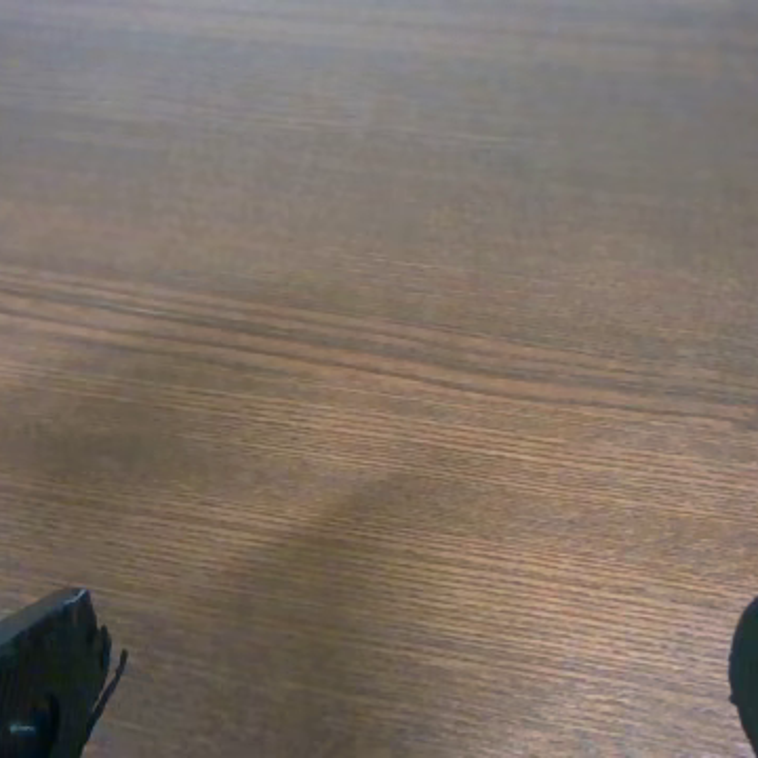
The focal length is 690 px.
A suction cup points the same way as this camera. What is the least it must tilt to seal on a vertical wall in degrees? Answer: Roughly 51 deg
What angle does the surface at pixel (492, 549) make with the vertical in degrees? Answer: Roughly 90 deg
